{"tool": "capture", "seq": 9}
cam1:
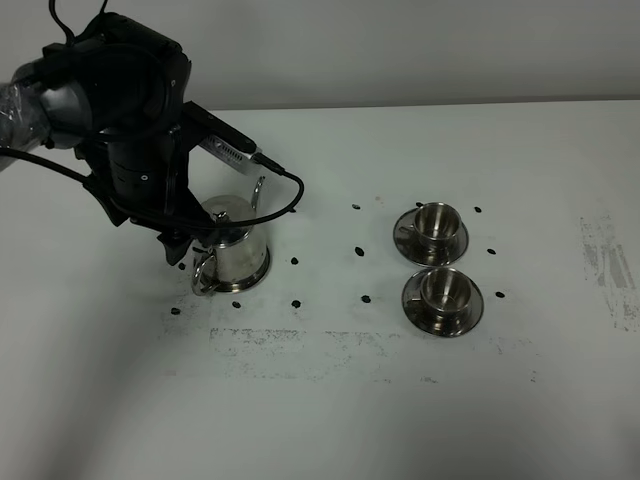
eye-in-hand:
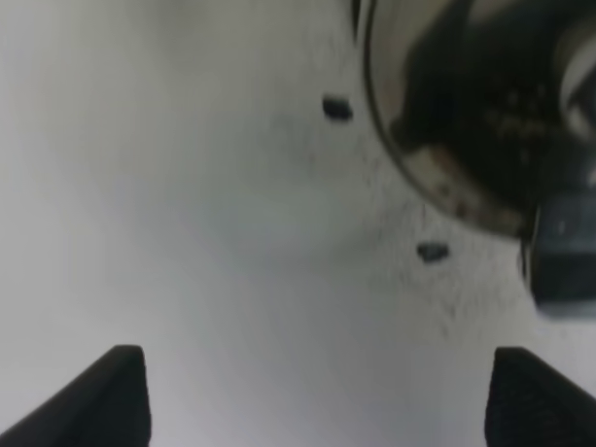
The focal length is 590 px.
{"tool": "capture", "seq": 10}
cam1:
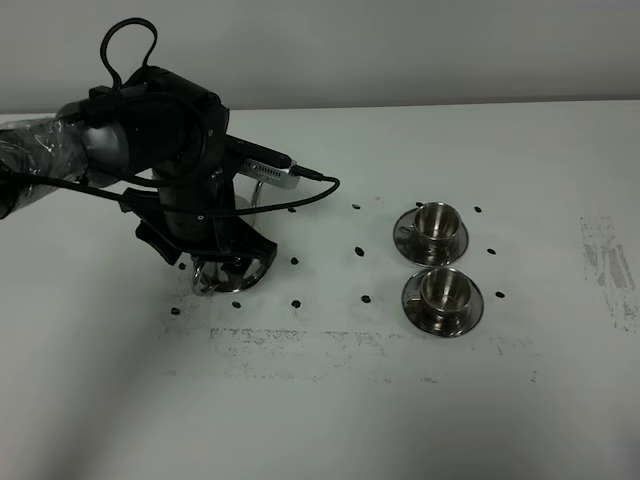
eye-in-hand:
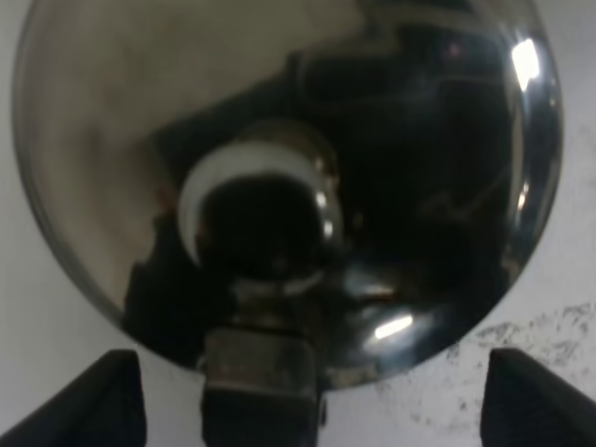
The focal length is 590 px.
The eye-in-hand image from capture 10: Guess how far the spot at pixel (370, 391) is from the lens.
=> Roughly 21.2 centimeters
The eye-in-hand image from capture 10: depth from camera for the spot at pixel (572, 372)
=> Roughly 20.2 centimeters
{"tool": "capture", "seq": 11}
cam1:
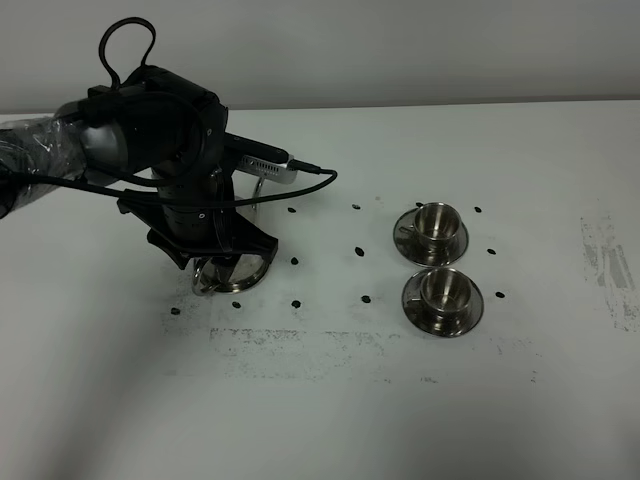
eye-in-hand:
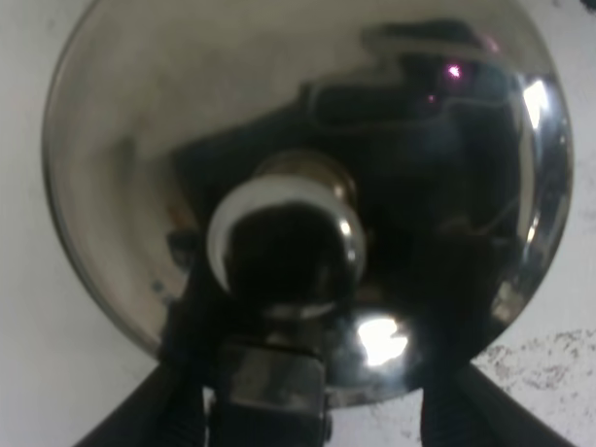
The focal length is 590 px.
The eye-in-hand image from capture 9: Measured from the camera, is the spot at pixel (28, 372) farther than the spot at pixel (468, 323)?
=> Yes
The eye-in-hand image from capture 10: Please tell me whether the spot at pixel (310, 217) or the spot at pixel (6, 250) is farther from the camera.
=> The spot at pixel (6, 250)
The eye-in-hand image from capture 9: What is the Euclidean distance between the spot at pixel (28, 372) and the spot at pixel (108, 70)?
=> Roughly 18.5 centimeters
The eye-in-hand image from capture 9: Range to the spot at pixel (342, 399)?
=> Roughly 28.2 centimeters
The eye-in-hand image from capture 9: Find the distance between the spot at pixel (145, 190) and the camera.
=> Roughly 24.8 centimeters
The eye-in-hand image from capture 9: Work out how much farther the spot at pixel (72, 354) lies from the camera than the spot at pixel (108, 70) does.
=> Roughly 8.3 centimeters
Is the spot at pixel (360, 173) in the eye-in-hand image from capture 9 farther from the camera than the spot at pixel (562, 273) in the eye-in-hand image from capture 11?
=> Yes
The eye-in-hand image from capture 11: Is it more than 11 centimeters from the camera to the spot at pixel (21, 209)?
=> Yes
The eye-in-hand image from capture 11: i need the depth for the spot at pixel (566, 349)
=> Roughly 19.9 centimeters
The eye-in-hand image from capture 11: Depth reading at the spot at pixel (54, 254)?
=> Roughly 20.5 centimeters
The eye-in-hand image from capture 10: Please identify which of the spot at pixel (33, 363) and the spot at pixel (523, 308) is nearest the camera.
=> The spot at pixel (523, 308)
